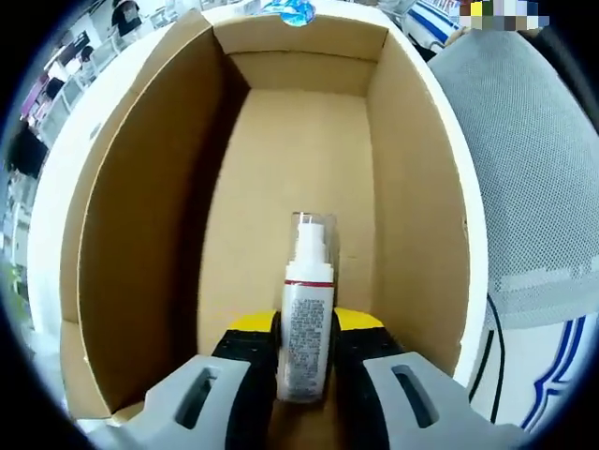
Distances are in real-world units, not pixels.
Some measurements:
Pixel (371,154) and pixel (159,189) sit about 163 millimetres from each other.
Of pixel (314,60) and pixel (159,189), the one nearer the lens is pixel (159,189).
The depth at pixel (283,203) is 141 millimetres.
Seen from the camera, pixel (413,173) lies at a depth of 90 millimetres.
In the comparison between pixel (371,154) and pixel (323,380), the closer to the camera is pixel (323,380).
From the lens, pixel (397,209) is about 108 millimetres away.
